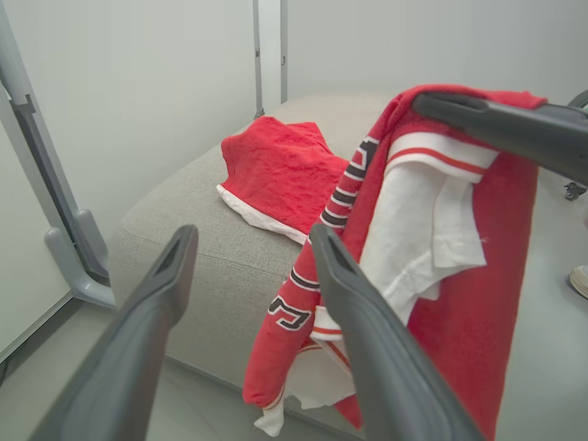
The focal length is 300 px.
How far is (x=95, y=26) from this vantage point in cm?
58.4

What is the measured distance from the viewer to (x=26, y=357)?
0.593m

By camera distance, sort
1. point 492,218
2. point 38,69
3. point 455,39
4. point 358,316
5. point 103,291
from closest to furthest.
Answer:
point 358,316 < point 492,218 < point 38,69 < point 103,291 < point 455,39

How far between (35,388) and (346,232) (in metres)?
0.742

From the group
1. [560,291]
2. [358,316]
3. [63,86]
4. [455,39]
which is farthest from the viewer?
[455,39]

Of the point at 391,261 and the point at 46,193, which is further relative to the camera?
the point at 46,193

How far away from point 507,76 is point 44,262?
146.8cm

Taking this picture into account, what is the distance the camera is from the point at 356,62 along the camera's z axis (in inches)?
48.79

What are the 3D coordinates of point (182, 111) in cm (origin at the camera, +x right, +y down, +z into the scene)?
(-35.8, -35.4, 93.0)

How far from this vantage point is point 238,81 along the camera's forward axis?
4.068 feet

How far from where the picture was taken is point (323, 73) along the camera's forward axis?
1325mm

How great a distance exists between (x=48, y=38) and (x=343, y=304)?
73.5cm

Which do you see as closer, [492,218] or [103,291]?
[492,218]

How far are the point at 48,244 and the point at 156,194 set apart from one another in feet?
1.025

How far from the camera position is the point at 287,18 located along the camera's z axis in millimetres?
1264

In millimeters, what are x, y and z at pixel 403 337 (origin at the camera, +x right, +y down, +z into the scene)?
(23, 25, 67)

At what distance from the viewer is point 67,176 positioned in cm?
59.8

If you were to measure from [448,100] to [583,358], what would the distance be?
0.765 meters

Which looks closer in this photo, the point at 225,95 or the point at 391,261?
the point at 391,261

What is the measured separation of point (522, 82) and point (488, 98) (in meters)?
1.201

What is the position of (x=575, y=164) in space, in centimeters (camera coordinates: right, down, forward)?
(11.5, -2.3, 12.9)

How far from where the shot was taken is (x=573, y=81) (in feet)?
3.225

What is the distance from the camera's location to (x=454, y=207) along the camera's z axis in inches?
6.27
